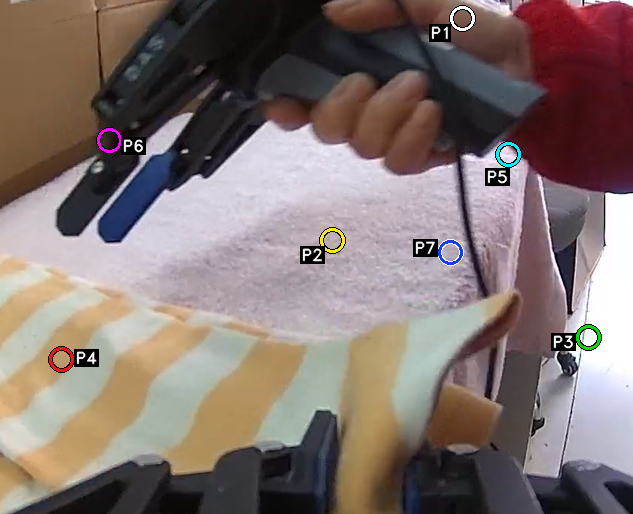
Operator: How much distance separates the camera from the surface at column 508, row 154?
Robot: 41.7 cm.
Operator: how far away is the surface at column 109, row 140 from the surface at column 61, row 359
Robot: 9.7 cm.
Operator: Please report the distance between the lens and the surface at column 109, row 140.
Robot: 22.8 cm.
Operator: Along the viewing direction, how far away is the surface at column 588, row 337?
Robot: 121.6 cm.
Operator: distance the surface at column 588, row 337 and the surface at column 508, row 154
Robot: 98.0 cm.
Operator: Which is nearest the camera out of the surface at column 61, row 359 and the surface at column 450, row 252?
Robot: The surface at column 61, row 359.
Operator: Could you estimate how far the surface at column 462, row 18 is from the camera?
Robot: 23.1 cm.
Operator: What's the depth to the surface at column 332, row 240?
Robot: 32.0 cm.
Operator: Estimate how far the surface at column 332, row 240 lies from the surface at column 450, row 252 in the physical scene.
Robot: 6.8 cm.
